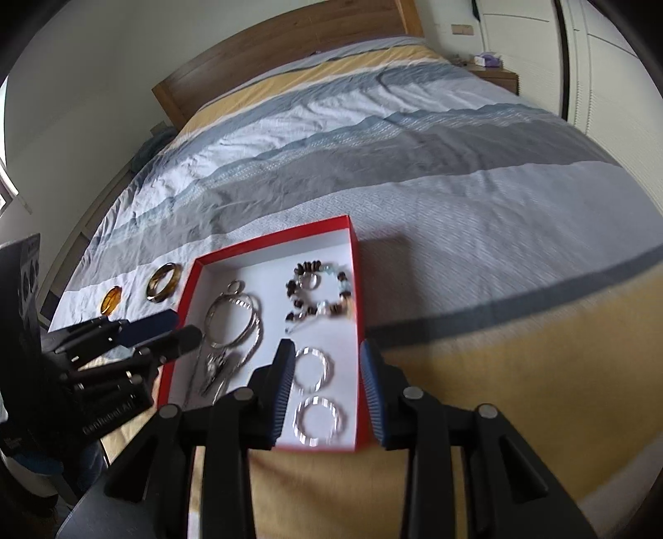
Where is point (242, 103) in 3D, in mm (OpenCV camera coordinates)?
(-433, -888, 1008)

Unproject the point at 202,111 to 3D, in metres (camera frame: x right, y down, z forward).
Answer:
(-0.732, -0.971, 1.104)

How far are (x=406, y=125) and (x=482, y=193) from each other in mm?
232

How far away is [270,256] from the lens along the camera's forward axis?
0.287 meters

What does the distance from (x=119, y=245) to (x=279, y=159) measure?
0.548 metres

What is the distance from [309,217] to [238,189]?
0.210 m

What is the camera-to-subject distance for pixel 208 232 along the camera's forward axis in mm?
377

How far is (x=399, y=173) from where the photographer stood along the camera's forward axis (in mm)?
305

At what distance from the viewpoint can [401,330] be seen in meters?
0.198

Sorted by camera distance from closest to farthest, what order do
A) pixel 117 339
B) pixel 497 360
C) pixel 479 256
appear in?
pixel 117 339 → pixel 497 360 → pixel 479 256

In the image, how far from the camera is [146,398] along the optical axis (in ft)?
0.294

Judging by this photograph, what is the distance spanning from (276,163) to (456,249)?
36.8 cm

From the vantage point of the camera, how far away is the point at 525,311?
6.41 inches

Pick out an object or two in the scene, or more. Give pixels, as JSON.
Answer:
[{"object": "silver hoops", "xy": [319, 399]}]

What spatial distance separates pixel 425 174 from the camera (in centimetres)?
28.9

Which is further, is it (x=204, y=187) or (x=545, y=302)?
(x=204, y=187)

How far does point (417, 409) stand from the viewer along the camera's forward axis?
2.71 inches

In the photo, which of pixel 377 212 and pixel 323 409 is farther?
pixel 377 212
